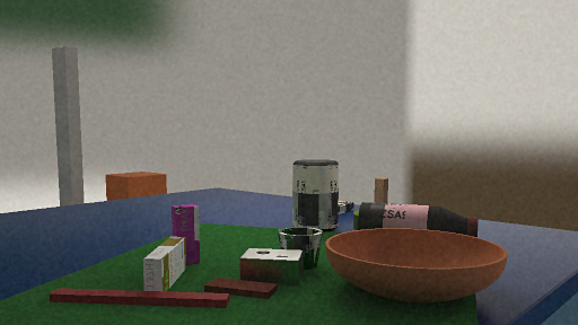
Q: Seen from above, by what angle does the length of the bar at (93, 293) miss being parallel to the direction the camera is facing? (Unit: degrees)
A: 87°
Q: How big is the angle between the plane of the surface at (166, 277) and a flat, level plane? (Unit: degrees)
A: 90°
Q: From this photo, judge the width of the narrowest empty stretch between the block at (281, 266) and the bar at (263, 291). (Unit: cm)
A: 1 centimeter
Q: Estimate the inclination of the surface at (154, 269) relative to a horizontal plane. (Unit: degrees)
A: 90°
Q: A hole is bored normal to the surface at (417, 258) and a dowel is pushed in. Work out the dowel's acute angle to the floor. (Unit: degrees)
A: 54°
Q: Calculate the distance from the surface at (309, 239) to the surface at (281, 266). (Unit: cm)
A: 7 centimeters
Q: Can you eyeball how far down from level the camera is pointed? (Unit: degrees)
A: 4°
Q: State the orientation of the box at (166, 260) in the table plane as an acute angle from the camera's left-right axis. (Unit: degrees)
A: 88°
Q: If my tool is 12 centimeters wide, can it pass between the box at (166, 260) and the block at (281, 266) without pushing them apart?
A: No
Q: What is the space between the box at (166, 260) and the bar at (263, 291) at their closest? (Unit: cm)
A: 4 centimeters
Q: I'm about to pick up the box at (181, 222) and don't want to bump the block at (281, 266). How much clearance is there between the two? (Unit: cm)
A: 7 centimeters
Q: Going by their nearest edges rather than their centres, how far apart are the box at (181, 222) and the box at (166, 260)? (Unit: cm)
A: 1 centimeter
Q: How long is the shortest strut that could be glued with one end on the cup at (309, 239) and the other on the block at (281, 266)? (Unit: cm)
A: 1 centimeter
